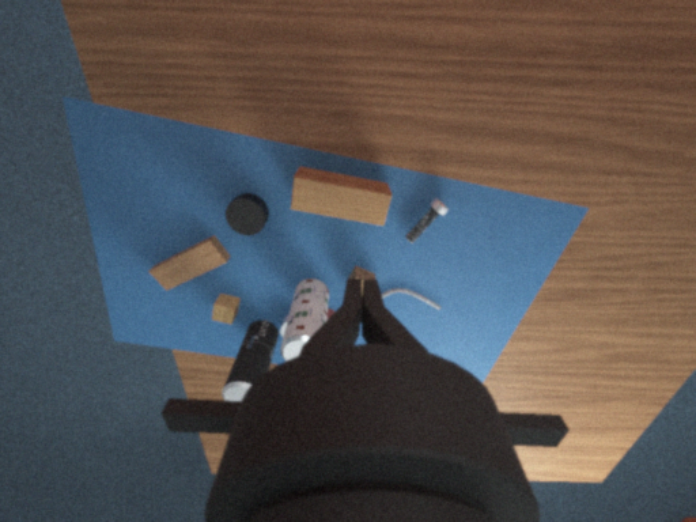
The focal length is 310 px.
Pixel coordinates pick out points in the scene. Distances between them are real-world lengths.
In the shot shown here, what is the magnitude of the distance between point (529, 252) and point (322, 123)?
34.8 centimetres

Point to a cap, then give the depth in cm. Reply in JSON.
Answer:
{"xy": [248, 214], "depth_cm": 41.1}

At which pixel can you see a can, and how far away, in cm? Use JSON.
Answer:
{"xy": [305, 316], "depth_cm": 40.5}

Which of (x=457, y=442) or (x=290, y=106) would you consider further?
(x=290, y=106)

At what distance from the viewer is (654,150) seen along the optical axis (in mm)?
395

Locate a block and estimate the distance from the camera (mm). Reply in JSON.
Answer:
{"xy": [340, 196], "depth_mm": 370}

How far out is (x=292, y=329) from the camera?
15.21 inches

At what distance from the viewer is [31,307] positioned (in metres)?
1.301

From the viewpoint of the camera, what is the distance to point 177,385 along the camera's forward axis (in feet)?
5.030

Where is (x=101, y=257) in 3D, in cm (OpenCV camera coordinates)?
(-37.0, -0.5, 47.0)

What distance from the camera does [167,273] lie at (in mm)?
461

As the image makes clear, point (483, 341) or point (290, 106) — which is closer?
point (290, 106)

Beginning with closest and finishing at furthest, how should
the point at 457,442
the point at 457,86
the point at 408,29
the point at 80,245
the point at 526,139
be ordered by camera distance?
1. the point at 457,442
2. the point at 408,29
3. the point at 457,86
4. the point at 526,139
5. the point at 80,245

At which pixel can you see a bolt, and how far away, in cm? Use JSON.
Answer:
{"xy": [427, 219], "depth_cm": 42.0}

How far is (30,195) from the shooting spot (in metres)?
1.066

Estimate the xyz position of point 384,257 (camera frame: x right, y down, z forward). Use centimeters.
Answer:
(5.4, -0.5, 47.0)

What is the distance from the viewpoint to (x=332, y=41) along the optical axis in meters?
0.340

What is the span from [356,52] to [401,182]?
6.17 inches

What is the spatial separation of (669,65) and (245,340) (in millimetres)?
637

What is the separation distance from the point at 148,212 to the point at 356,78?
1.080 feet

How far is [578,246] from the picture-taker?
1.514ft
